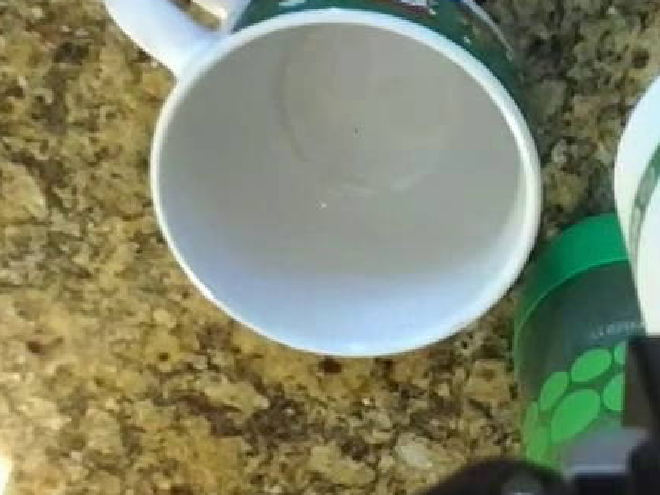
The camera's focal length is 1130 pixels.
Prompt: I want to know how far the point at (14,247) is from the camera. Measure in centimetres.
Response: roughly 49.3 cm

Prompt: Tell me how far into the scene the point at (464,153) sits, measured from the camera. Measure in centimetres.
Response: roughly 41.2 cm

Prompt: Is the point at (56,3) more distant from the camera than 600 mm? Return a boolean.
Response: false

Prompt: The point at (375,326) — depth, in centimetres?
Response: roughly 38.6 cm

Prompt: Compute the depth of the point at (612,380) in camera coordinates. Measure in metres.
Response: roughly 0.337 m

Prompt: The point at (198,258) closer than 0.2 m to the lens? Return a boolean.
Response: false

